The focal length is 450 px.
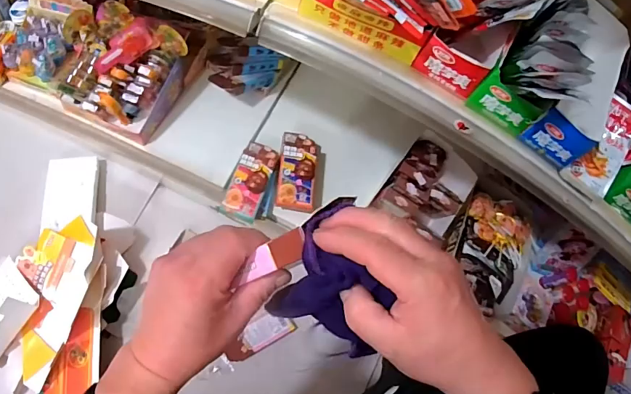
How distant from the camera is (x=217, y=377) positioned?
82.3 cm

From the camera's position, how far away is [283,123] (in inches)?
34.09

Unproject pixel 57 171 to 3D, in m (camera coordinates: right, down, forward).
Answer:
(-0.545, -0.073, 0.845)

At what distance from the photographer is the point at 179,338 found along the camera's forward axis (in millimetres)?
285

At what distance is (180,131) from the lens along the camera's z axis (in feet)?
2.752

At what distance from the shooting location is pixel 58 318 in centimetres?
74.0

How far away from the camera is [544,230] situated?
928mm

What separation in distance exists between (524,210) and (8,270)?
107.1 cm

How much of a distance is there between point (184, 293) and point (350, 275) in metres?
0.110

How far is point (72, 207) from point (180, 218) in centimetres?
23.7

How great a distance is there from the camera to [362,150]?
870mm

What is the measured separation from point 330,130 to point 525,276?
0.483 metres

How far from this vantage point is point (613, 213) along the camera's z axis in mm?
475

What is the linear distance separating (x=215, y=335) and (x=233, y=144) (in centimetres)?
68.8

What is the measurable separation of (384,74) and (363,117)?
43.9 cm

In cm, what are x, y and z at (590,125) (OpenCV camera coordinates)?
(31.2, -9.4, 43.5)

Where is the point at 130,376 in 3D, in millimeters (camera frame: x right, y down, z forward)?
(-134, 128, 284)

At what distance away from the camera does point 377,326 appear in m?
0.272
